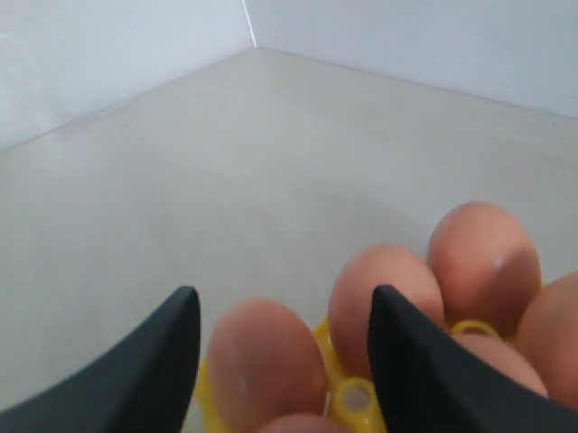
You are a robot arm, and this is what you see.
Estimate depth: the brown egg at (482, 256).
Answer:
166 millimetres
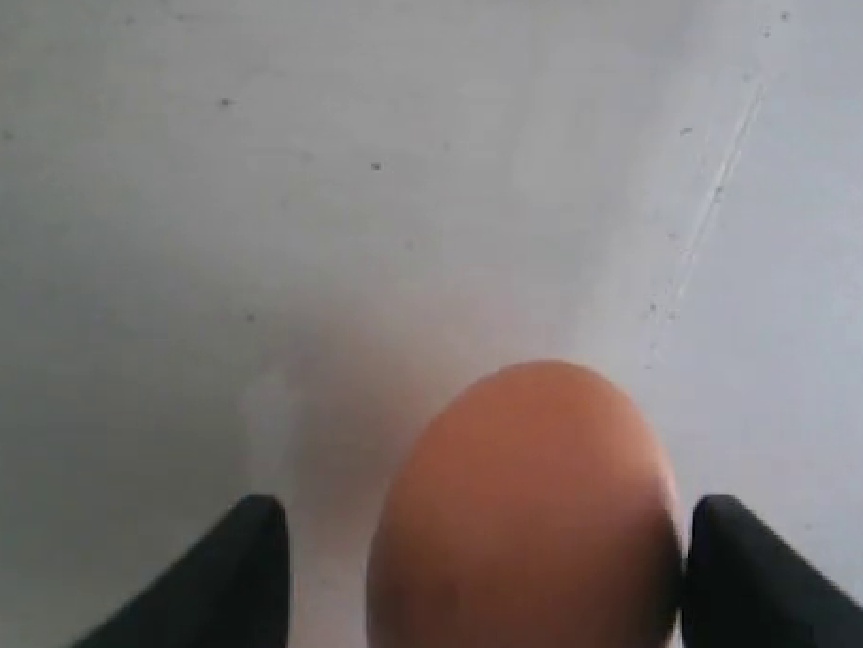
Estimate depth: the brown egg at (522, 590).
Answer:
106 millimetres
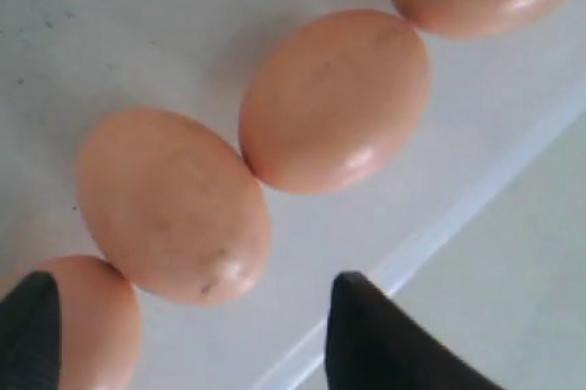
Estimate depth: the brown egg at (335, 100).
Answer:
159 millimetres
